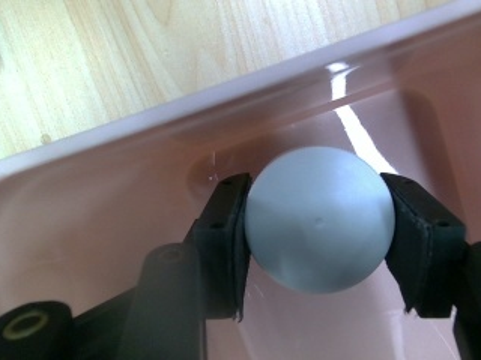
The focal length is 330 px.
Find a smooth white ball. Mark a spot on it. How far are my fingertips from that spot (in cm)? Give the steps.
Where the fingertips would meet: pixel (310, 198), depth ≈ 11.2 cm
Smooth white ball: pixel (319, 207), depth ≈ 8.4 cm
Ahead = object depth - fingertip depth = 8.4 - 11.2 = -2.8 cm
Right of the fingertips ≈ 0.0 cm
Down from the fingertips ≈ 0.1 cm
Distance = √(ahead² + right² + down²) = √((-2.8)² + 0.0² + 0.1²) = 2.8 cm
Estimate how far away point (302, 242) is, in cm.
8.5
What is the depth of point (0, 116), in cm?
18.1
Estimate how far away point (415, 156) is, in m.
0.179
